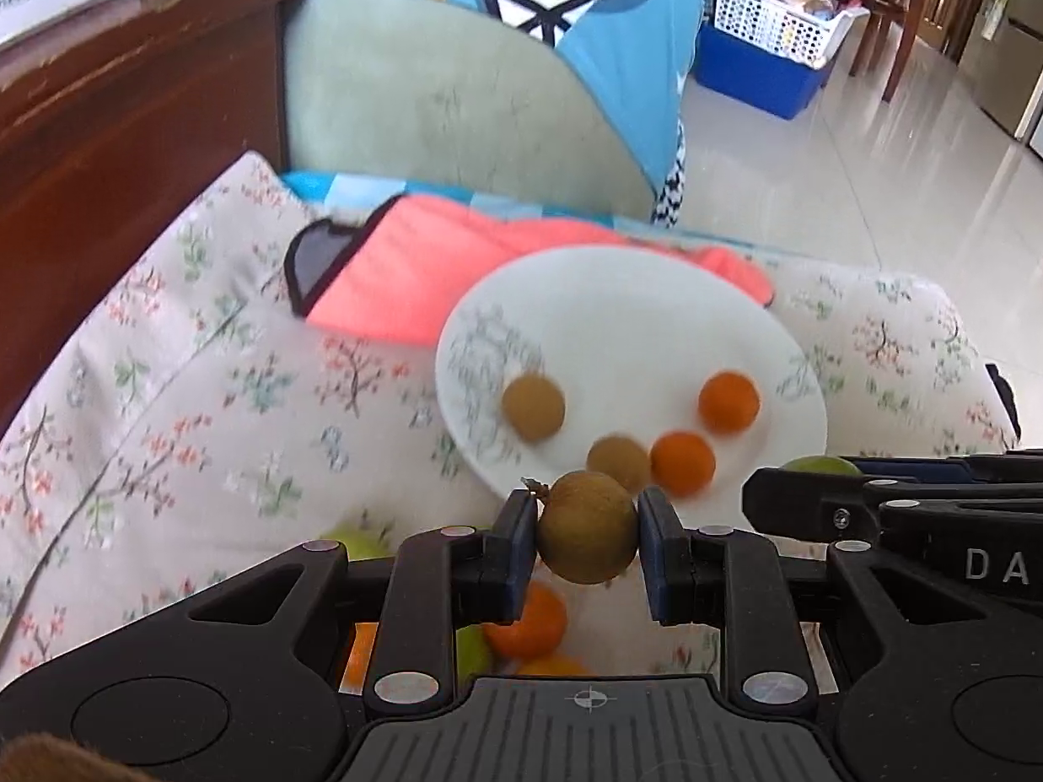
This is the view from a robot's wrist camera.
Prompt: If the gripper ignored the item closer to the image's top edge, which of the green fruit at pixel 472,650 or the brown fruit at pixel 533,403 would it pick?
A) the green fruit B) the brown fruit
Response: A

Prompt: Scanning the photo from top to bottom, do you reach the green fruit at pixel 472,650 after the brown fruit at pixel 533,403?
A) no B) yes
Response: B

